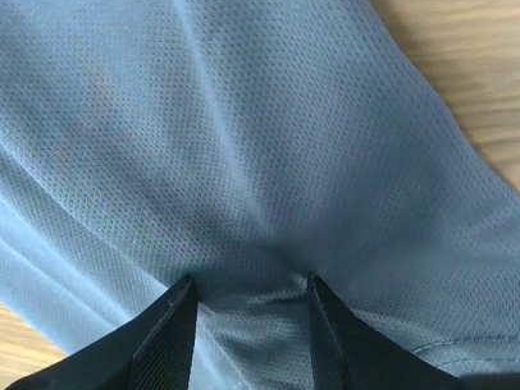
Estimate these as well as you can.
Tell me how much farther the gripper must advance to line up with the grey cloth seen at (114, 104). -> Approx. 2.6 centimeters
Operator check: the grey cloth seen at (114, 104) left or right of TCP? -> Left
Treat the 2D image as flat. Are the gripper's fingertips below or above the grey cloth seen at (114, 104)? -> Below
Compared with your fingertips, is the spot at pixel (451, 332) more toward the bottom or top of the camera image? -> Bottom
